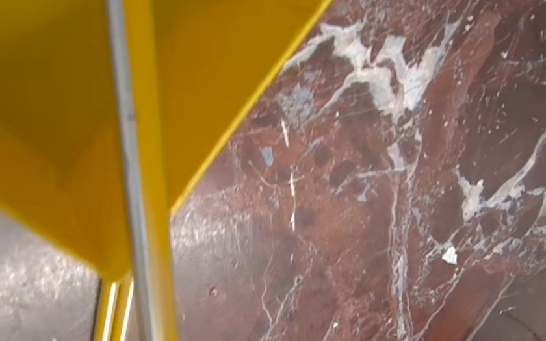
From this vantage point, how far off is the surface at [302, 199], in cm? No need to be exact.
21 centimeters
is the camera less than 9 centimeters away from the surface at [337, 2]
nope
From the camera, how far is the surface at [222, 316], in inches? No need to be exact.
8 inches
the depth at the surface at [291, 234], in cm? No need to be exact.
22 centimeters
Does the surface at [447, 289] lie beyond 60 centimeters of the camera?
nope
